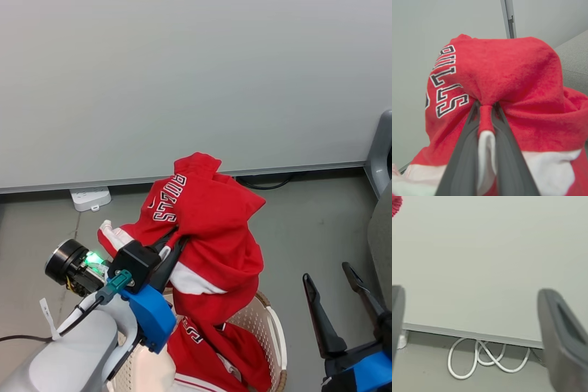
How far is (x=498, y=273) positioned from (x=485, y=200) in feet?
0.52

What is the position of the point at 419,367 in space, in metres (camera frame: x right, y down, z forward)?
(-0.174, 0.181, 0.819)

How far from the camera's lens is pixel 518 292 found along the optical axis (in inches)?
28.81

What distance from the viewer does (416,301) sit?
2.628 ft

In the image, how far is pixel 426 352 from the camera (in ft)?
2.85

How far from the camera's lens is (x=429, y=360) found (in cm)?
84.6

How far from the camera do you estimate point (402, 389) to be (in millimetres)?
756

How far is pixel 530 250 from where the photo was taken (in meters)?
0.68

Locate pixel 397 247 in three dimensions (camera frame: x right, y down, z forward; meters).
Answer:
(-0.210, -0.105, 0.738)

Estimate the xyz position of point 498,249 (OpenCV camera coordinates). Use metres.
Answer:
(0.016, -0.093, 0.691)

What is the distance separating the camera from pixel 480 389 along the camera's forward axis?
2.507ft

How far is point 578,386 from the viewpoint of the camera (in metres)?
0.08

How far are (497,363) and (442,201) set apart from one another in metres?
0.41

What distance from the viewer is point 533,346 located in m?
0.80

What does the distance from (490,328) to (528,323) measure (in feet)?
0.30
